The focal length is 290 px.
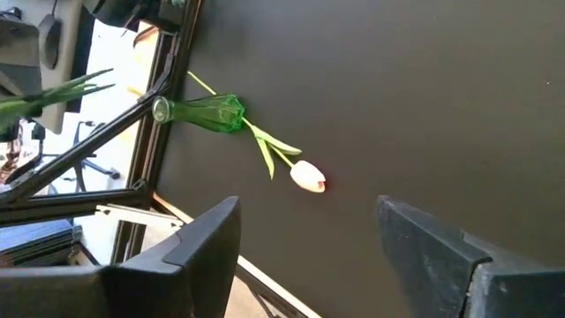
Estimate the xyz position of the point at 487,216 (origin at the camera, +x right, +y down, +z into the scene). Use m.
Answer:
(0.204, 0.059, 0.289)

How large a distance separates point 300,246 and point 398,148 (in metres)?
0.19

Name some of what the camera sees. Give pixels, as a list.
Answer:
- green glass vase (207,112)

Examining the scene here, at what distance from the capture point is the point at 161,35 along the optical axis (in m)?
0.55

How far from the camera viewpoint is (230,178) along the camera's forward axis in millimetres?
482

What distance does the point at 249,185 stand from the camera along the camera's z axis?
460mm

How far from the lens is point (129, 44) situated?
2.124 ft

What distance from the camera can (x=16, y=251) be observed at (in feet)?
7.53

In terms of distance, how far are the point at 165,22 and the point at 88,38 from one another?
35.5 cm

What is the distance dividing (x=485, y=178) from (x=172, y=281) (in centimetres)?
32.7

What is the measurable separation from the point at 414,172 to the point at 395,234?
0.26m

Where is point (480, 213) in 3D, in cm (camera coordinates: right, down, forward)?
(19.9, 5.6, 29.2)

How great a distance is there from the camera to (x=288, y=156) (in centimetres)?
41.9

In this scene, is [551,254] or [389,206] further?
[551,254]

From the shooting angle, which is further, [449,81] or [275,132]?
[275,132]

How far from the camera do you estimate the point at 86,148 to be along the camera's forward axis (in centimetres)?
46.7

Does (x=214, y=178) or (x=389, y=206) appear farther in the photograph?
(x=214, y=178)

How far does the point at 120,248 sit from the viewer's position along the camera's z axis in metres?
0.65
